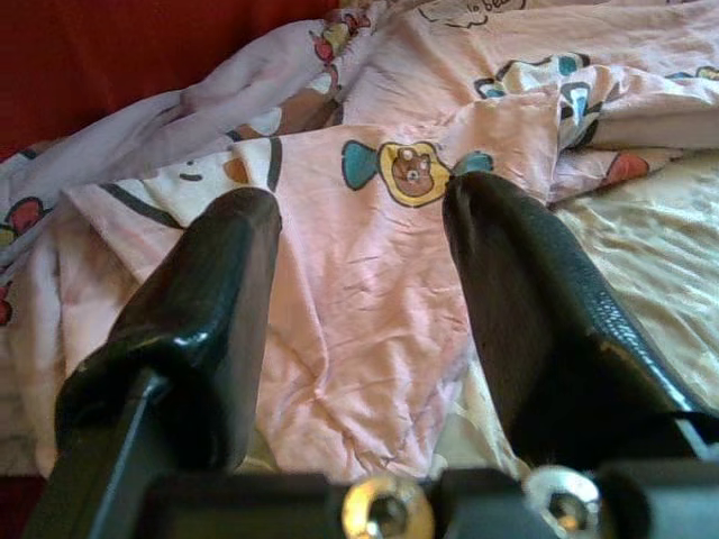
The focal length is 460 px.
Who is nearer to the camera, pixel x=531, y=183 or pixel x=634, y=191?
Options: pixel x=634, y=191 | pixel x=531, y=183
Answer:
pixel x=531, y=183
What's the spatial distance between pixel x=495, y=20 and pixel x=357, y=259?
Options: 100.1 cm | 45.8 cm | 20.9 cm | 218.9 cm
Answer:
45.8 cm
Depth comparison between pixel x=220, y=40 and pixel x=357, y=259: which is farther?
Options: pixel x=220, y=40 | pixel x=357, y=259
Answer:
pixel x=220, y=40
